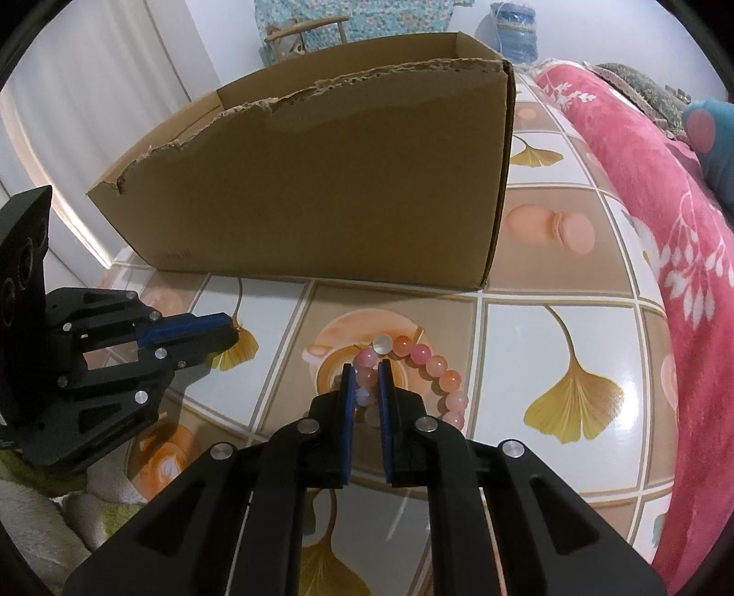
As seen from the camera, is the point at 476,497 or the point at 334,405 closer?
the point at 476,497

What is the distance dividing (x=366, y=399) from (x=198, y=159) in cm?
13.5

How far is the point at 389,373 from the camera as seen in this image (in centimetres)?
11.0

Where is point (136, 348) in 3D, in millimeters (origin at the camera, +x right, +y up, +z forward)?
(-191, -38, 178)

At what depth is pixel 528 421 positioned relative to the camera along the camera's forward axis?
0.325 feet

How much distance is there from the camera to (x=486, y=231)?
0.108 m

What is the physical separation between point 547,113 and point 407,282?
0.293m

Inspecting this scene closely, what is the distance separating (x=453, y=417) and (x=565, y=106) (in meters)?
0.474

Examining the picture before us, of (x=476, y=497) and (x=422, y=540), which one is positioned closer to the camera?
(x=476, y=497)

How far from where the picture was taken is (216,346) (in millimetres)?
146

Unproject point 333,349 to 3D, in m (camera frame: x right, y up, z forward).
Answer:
(-0.016, -0.024, 0.143)

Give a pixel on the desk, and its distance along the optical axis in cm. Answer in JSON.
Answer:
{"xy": [528, 349], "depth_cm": 11.6}

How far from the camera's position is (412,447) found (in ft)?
0.239

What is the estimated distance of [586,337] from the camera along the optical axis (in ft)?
0.347

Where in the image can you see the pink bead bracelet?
[431, 367]

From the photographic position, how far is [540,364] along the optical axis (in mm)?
110

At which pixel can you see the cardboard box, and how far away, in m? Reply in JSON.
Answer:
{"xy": [321, 184], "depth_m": 0.106}

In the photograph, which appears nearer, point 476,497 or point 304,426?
point 476,497

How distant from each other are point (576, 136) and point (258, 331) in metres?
0.344

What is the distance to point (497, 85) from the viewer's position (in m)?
0.056
